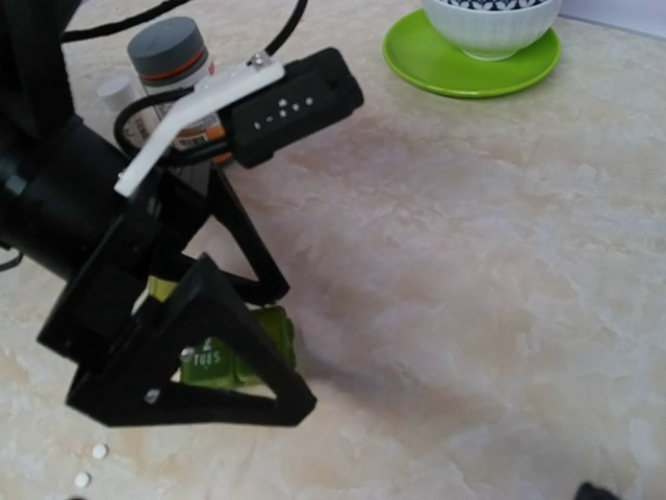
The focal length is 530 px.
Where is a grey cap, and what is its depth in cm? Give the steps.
Location: (170, 44)
Endpoints: (132, 60), (200, 33)
Apparent span = sqrt((200 - 132)**2 + (60 - 33)**2) = 73 px
Real span ~ 4.9 cm
Distance from the camera = focal length * real span / apparent span = 530 * 4.9 / 73 = 35.6 cm
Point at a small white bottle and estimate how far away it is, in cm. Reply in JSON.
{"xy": [119, 91], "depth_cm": 40.1}
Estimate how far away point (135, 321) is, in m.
0.165
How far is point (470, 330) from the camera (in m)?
0.287
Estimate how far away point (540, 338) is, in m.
0.276
